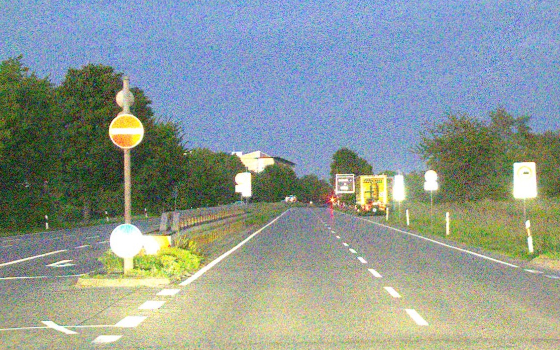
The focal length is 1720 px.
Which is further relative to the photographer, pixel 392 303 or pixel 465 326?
pixel 392 303

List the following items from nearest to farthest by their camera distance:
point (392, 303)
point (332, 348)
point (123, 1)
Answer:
point (332, 348) → point (392, 303) → point (123, 1)

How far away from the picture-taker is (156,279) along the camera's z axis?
29175 mm

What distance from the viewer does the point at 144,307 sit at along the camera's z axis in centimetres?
2363

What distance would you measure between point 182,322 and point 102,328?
135 centimetres

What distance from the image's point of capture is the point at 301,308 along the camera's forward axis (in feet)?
77.9

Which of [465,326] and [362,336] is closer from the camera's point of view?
[362,336]

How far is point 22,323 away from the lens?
20.9 meters

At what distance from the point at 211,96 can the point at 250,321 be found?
33.2ft

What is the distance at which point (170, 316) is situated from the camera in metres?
22.0

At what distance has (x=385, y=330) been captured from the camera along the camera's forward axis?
65.6 feet

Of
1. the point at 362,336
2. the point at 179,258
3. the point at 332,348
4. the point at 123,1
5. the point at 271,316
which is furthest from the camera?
the point at 179,258

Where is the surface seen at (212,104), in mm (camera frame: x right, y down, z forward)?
(-1209, -1255, 30807)

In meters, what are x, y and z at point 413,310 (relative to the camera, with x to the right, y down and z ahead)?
(1.85, 1.86, 23.80)

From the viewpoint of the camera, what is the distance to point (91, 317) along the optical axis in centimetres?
2171

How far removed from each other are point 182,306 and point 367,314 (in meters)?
2.77

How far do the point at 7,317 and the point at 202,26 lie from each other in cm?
996

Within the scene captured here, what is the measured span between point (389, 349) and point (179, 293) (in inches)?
353

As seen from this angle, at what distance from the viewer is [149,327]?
20220 millimetres

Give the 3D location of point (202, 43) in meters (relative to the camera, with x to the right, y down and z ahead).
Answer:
(-1.38, -2.32, 30.62)

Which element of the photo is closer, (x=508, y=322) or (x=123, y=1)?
(x=508, y=322)

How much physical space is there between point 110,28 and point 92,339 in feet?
40.6

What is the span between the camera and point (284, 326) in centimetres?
2049
